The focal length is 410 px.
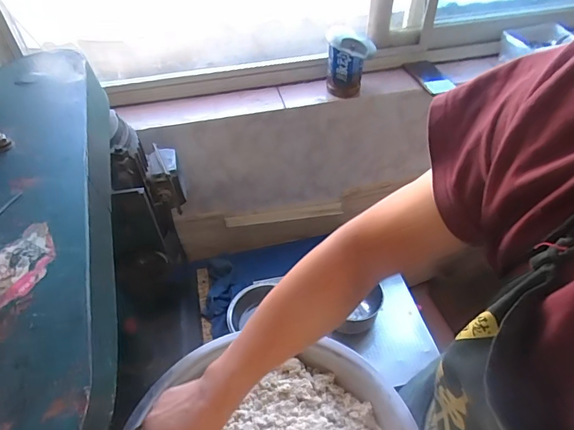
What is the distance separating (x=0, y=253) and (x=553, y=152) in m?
0.497

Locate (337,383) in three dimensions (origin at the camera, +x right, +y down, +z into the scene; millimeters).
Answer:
(86, 287, 690)

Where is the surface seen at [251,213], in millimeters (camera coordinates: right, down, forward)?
(-102, -5, 1148)

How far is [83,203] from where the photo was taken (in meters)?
0.470

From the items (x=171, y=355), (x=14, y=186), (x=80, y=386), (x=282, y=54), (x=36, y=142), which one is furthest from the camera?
(x=282, y=54)

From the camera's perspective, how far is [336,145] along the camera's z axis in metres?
1.030

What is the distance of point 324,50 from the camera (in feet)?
3.452

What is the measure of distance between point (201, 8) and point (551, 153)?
2.763ft

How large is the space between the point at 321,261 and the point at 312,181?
67.7cm

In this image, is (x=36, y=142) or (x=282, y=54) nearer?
(x=36, y=142)

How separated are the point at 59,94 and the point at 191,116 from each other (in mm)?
369

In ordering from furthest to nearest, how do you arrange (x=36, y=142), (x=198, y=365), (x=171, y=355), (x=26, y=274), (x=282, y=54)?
(x=282, y=54) > (x=171, y=355) > (x=198, y=365) > (x=36, y=142) > (x=26, y=274)

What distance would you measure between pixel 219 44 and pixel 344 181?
1.582ft

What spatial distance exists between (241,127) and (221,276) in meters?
0.410

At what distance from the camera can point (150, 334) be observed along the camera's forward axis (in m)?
0.893

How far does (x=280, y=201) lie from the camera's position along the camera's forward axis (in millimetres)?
1132

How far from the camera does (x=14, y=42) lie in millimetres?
953

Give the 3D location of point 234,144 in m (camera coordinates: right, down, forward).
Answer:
(-0.127, -0.169, 0.979)

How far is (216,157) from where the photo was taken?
3.214ft

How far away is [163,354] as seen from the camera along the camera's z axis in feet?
3.023

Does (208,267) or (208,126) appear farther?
(208,267)

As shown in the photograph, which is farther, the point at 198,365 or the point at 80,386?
the point at 198,365

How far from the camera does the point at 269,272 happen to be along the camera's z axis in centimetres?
111.3
